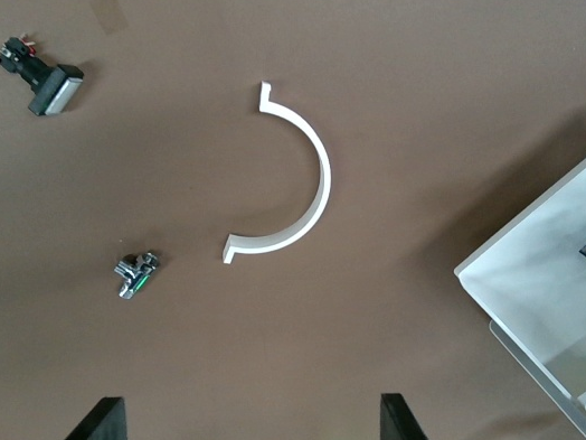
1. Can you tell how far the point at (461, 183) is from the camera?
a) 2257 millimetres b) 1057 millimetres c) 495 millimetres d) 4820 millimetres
c)
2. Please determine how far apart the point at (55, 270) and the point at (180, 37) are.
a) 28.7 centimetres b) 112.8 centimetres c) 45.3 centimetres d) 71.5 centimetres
a)
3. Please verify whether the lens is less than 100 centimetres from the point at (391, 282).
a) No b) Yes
b)
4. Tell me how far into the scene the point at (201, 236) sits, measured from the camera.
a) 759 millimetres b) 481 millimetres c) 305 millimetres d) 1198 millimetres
b)
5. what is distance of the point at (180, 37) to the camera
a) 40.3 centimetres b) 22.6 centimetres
a)
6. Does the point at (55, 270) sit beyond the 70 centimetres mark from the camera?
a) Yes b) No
b)
